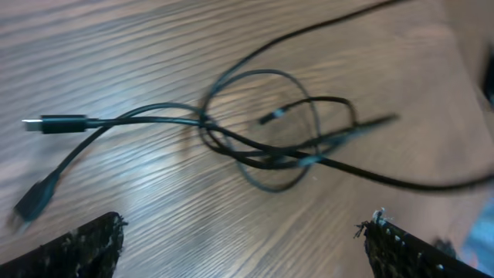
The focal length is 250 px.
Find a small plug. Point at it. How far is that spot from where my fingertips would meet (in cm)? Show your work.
Where the fingertips would meet: pixel (245, 228), depth ≈ 9.5 cm
Small plug: pixel (29, 207), depth ≈ 18.1 cm
Forward = object depth - fingertip depth = 18.1 - 9.5 = 8.6 cm
Right of the fingertips ≈ -15.8 cm
Down from the fingertips ≈ 1.6 cm
Total distance = √(forward² + right² + down²) = √(8.6² + (-15.8)² + 1.6²) = 18.1 cm
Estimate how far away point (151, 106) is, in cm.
23.5
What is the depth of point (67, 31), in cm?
21.0
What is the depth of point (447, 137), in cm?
52.9
